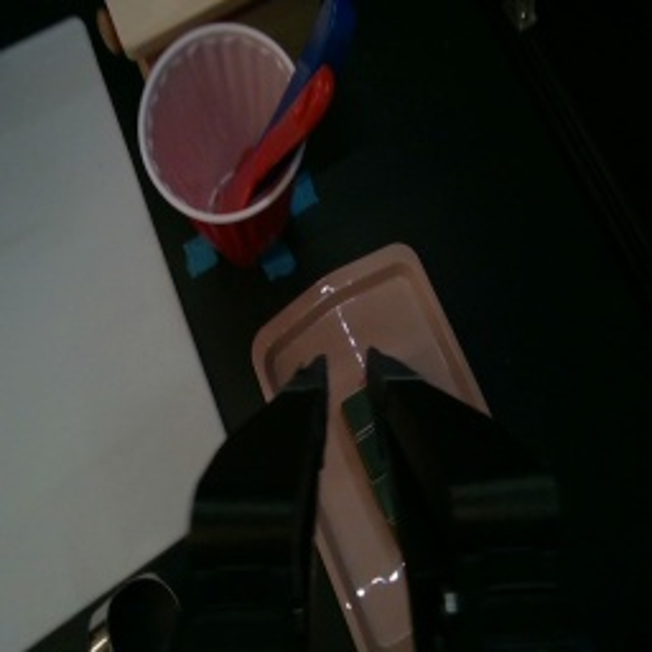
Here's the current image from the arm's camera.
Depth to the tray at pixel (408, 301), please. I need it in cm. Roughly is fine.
about 32 cm
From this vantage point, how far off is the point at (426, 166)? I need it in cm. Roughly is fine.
about 34 cm
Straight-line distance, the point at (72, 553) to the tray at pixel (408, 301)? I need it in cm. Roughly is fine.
about 28 cm
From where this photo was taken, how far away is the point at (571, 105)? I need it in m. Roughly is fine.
about 0.37 m
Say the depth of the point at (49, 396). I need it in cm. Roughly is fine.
about 29 cm
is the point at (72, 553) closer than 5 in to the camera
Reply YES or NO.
NO
